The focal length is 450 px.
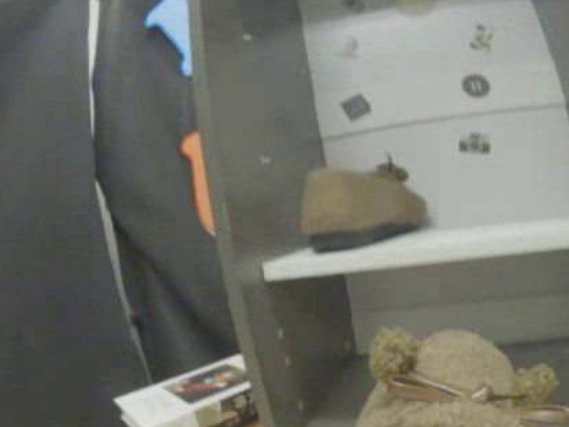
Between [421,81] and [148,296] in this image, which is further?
[148,296]

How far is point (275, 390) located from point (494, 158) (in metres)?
0.42

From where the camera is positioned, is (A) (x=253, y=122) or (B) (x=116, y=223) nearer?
(A) (x=253, y=122)

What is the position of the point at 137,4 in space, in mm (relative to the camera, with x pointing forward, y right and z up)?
(1171, -458, 738)

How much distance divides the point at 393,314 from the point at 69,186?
2.900 feet

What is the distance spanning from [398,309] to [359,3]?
1.734ft

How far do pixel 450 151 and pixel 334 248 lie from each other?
0.911 feet

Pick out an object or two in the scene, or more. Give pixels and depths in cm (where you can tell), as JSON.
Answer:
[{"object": "tan slipper-shoe", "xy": [460, 400]}, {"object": "grey shoe cabinet", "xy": [261, 133], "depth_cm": 46.9}]

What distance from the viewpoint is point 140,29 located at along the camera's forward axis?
3.754 ft

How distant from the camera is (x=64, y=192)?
1.04 m

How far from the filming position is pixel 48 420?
0.86 metres

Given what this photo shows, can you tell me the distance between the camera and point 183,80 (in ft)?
3.46

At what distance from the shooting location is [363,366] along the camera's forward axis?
53.2cm

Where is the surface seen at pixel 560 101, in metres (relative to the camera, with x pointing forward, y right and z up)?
(0.493, 0.348, 0.185)

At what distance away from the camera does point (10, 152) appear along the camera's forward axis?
0.97m

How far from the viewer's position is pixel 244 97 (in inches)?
17.72

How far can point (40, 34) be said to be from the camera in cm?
107.4
